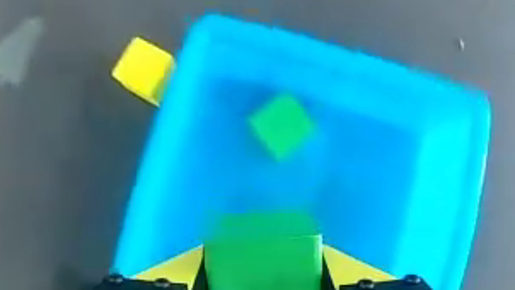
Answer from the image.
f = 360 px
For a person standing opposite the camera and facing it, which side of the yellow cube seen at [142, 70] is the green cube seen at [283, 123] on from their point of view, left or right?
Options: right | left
left

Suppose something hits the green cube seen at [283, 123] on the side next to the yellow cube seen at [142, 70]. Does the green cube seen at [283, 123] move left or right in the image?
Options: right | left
right

